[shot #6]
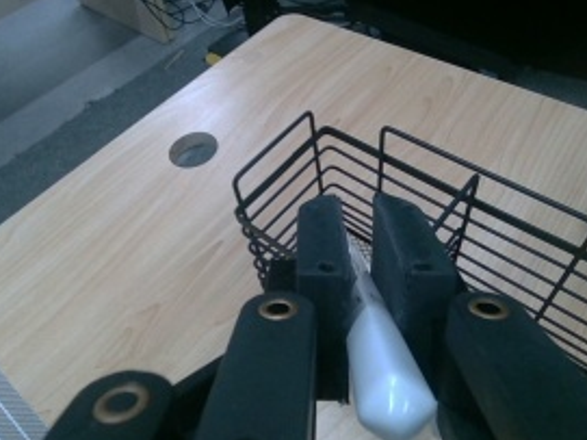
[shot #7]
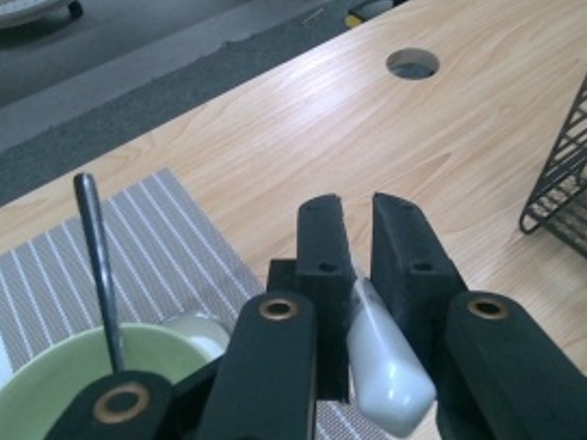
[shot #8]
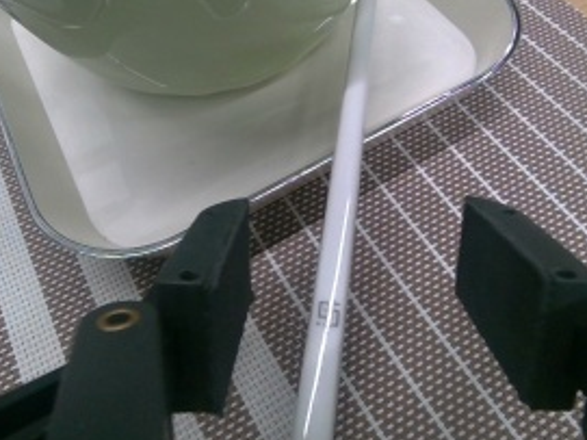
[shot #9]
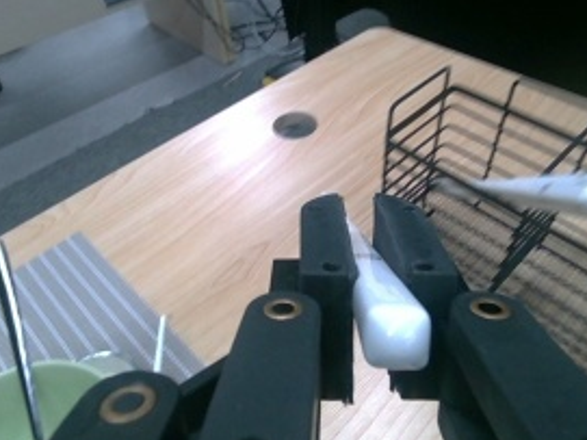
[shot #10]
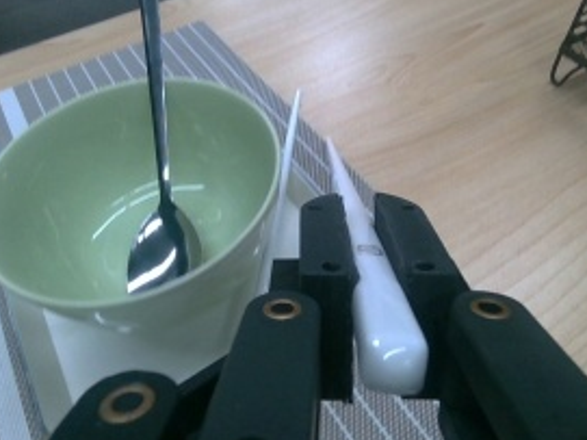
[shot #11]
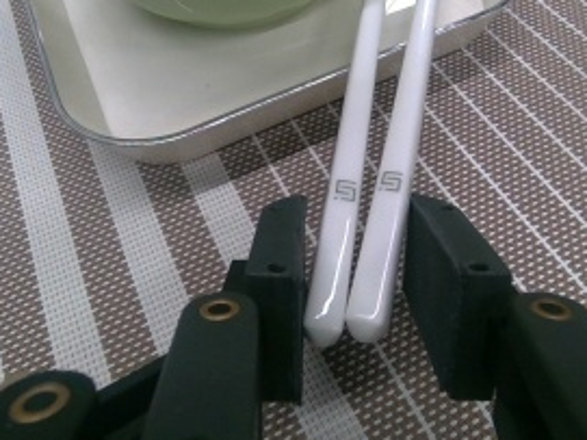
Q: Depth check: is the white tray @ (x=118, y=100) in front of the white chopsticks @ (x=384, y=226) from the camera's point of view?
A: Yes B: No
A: B: No
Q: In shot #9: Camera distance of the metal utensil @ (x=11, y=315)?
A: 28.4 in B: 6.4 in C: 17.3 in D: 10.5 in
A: D: 10.5 in
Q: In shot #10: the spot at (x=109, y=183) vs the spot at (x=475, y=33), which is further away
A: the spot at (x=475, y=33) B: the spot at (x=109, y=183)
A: A: the spot at (x=475, y=33)
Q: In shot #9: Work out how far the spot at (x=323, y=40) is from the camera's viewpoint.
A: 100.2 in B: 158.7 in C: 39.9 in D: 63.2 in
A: D: 63.2 in
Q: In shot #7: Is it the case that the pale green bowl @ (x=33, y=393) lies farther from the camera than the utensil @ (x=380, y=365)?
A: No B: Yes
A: B: Yes
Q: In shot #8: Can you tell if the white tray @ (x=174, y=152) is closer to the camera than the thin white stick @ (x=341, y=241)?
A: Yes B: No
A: B: No
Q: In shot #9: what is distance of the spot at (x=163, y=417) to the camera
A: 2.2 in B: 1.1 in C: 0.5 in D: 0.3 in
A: A: 2.2 in
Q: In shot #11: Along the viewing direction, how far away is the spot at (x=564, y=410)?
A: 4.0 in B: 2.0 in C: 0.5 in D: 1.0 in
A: B: 2.0 in
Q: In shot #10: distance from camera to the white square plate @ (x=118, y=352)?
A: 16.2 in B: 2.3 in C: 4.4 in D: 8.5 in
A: D: 8.5 in
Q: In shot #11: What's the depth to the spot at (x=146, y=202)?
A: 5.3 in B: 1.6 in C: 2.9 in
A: A: 5.3 in
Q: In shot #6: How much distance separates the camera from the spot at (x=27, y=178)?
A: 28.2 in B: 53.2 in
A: B: 53.2 in
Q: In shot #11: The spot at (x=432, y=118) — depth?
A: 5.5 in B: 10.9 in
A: A: 5.5 in
